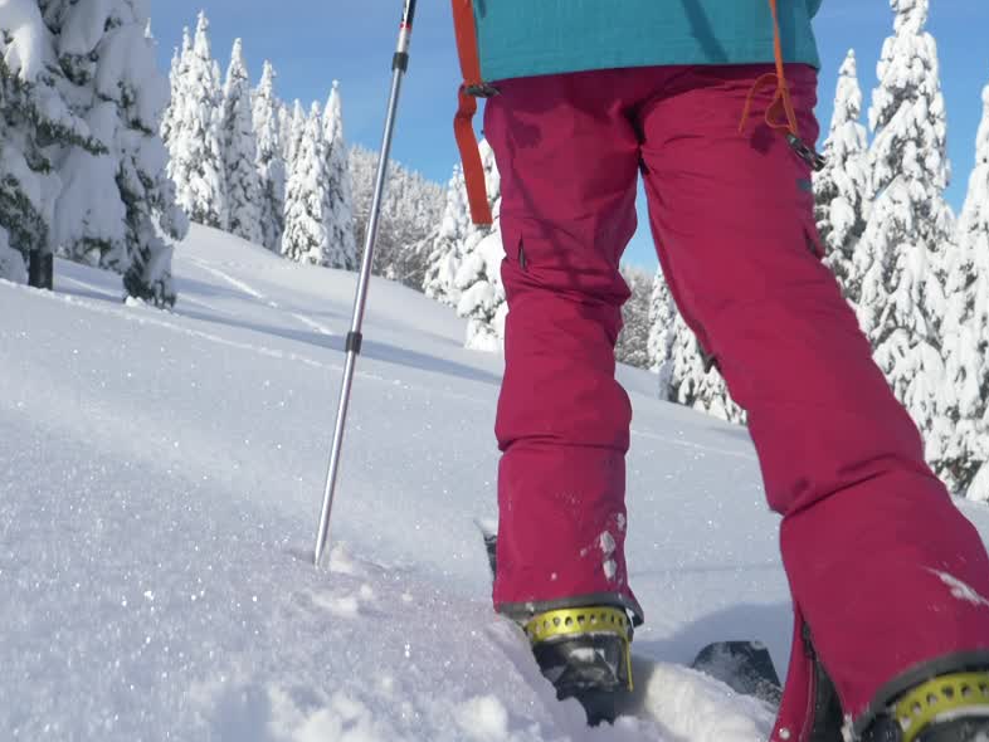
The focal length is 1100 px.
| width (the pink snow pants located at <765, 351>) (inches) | 18 |
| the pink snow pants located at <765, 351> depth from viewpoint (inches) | 46 |
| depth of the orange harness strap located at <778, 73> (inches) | 49 |
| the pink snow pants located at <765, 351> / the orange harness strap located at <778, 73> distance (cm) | 33 |
